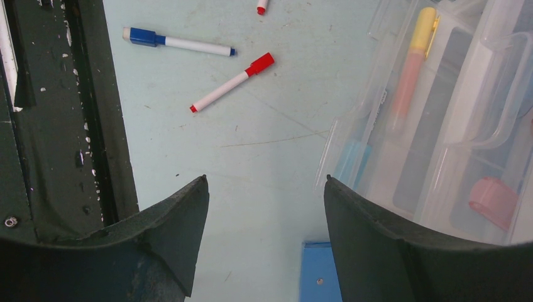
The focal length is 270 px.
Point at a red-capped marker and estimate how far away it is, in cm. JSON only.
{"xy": [265, 61], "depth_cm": 29.6}
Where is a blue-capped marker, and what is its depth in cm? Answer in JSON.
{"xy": [141, 37], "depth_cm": 26.8}
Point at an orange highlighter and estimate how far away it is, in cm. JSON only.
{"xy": [426, 26], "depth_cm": 24.0}
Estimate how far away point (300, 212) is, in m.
0.323
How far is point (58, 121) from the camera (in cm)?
26.2
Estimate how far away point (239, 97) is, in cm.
30.2
